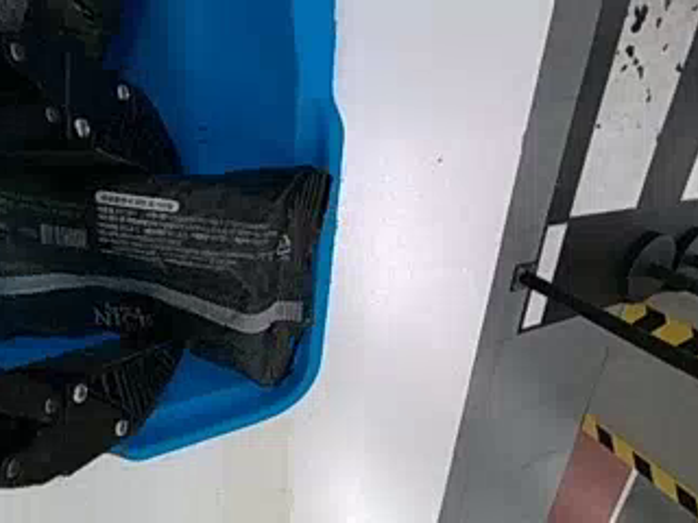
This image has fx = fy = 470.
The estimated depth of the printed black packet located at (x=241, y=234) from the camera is 14.5 cm.
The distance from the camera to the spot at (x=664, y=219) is 200.6 cm.
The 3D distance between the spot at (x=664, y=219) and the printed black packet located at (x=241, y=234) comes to 231.3 cm.
